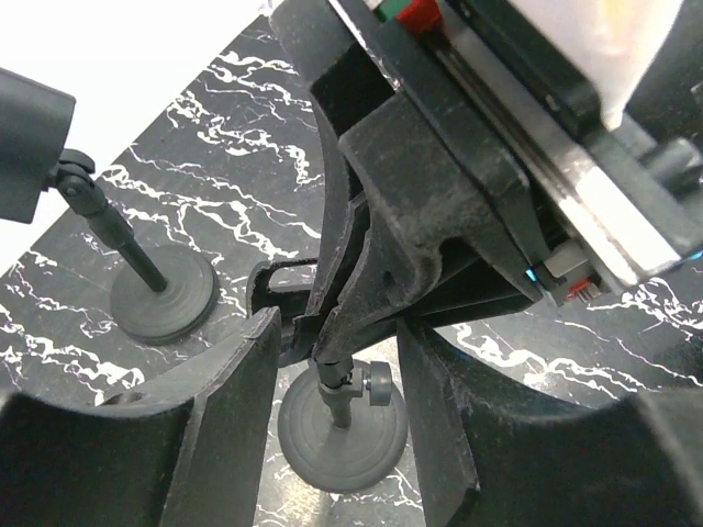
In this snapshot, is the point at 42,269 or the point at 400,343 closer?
the point at 400,343

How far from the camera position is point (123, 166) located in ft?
1.78

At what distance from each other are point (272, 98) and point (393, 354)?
0.40 m

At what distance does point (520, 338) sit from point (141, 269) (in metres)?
0.37

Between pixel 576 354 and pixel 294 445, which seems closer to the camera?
pixel 294 445

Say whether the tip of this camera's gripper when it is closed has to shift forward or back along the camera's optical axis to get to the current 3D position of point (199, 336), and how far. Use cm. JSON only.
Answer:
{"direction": "forward", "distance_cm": 28.1}

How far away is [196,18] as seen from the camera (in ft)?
1.95

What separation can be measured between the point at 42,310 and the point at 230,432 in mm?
465

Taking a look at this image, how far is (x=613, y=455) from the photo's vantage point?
3.8cm

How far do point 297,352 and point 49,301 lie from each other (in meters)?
0.42

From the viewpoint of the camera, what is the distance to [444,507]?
0.08 meters

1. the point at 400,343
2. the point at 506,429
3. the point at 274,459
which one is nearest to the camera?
the point at 506,429

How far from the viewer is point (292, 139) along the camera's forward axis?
1.842ft

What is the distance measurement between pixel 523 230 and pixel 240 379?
0.06 metres

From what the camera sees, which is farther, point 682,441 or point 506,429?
point 506,429

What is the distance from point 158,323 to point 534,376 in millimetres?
368

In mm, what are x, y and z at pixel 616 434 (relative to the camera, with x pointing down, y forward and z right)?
(15, 37, 24)

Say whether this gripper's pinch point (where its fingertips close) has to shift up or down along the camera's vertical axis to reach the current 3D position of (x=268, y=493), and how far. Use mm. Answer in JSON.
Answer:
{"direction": "down", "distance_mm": 174}

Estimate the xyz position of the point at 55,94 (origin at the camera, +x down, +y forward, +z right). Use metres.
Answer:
(-0.099, 0.246, -0.166)

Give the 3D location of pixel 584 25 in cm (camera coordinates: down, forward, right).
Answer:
(-2.7, 4.7, 2.7)

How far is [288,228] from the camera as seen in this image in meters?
0.49

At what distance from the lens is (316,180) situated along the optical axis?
528 millimetres

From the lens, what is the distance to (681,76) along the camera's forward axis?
0.07 metres

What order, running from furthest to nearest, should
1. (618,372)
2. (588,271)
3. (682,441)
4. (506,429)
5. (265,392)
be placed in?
1. (618,372)
2. (265,392)
3. (588,271)
4. (506,429)
5. (682,441)

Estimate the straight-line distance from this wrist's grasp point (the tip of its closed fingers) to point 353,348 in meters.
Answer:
0.01

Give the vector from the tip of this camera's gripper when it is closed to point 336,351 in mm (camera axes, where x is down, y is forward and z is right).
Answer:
(11, 1, 0)

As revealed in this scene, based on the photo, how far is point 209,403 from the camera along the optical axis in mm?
72
